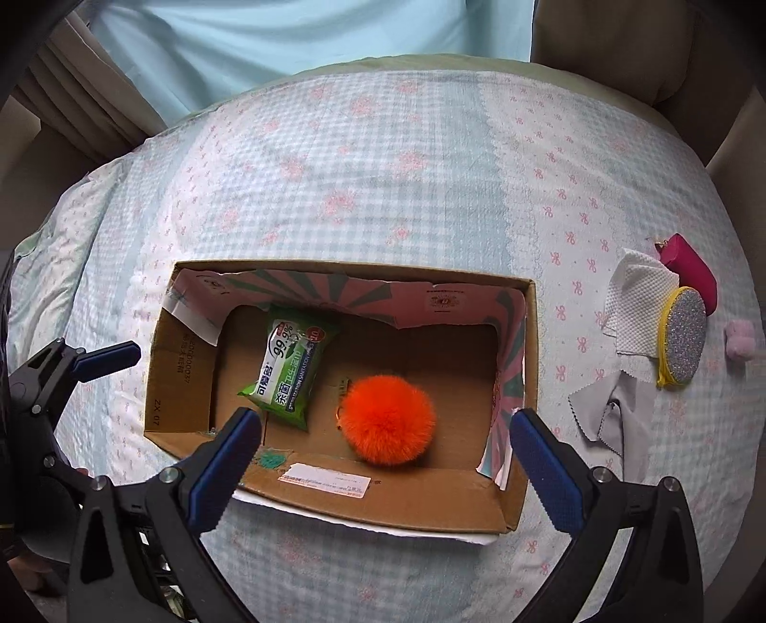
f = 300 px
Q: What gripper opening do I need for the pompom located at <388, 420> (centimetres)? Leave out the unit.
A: 7.6
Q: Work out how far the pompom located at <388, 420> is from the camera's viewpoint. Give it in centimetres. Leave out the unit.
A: 20.8
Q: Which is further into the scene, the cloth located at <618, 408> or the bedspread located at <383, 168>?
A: bedspread
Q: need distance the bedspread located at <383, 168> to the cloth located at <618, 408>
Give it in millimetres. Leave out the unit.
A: 387
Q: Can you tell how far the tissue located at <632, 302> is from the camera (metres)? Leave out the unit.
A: 0.229
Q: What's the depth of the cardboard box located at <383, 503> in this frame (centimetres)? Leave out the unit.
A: 17.4
